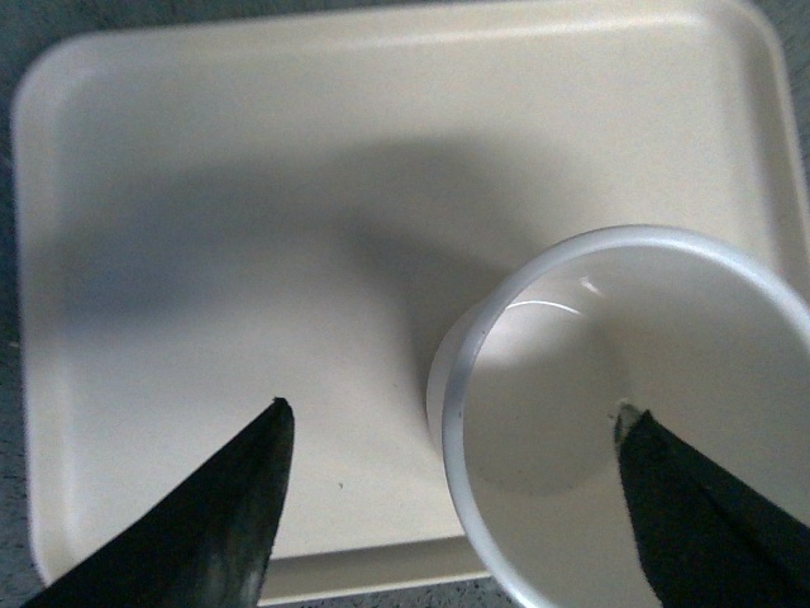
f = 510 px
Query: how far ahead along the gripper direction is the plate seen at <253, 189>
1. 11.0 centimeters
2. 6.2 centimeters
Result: 1.
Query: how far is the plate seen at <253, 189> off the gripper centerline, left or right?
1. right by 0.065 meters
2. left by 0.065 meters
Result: 2.
